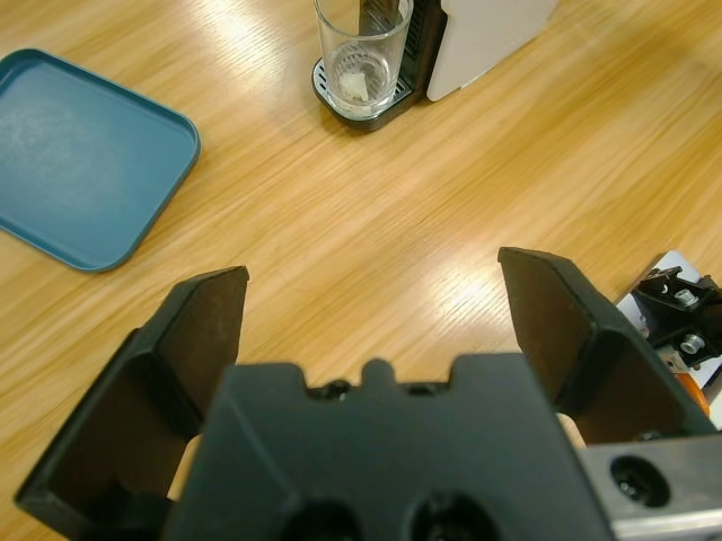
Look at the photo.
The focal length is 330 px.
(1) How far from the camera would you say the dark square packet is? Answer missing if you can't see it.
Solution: missing
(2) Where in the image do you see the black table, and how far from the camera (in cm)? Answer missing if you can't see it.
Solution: missing
(3) depth from camera for the blue tray
Answer missing if you can't see it.
Solution: About 31.2 cm
(4) Do you have the dark drip tray in sight?
Solution: Yes
(5) What distance is the surface at (x=99, y=472) from the camera at?
Solution: About 6.0 cm
(6) What's the camera depth reading for the surface at (x=232, y=61)?
Solution: About 34.7 cm
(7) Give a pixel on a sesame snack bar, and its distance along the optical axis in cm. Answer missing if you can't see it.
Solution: missing
